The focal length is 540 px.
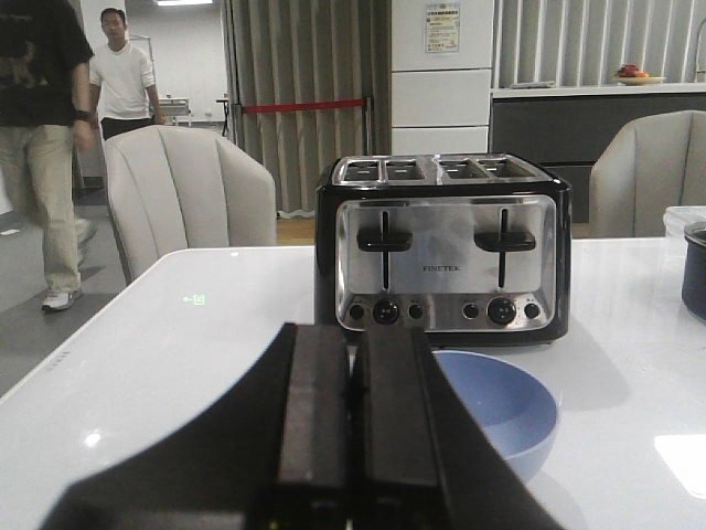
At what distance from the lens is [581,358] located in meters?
0.545

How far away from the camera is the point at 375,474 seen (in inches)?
2.80

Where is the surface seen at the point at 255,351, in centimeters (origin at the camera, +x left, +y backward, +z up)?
(10.5, -57.6, -11.8)

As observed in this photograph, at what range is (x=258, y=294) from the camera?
28.95 inches

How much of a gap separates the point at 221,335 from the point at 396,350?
21.42 inches

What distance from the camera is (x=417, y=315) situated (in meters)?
0.544

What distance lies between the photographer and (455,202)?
51.9cm

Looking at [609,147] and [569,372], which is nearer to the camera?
[569,372]

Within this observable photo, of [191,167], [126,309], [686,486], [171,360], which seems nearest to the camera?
[686,486]

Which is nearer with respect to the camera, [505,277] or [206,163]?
[505,277]

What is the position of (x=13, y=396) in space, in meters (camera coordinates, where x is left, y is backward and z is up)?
(0.315, -0.505, -0.145)

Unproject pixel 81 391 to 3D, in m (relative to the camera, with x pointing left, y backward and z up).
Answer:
(0.256, -0.511, -0.141)

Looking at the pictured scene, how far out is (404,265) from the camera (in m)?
0.538

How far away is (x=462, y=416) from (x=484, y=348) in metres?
0.505

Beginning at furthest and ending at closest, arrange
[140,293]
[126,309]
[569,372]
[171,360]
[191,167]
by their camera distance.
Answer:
[191,167] > [140,293] > [126,309] > [171,360] > [569,372]

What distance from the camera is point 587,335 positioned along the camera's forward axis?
595mm

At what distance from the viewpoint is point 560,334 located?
552 mm

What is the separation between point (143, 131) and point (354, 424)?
157.7 centimetres

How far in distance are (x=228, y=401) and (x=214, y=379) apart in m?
0.469

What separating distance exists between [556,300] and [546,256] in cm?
4.7

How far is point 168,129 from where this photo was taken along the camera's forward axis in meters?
1.582

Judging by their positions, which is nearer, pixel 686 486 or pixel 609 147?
pixel 686 486

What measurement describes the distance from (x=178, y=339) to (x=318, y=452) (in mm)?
576
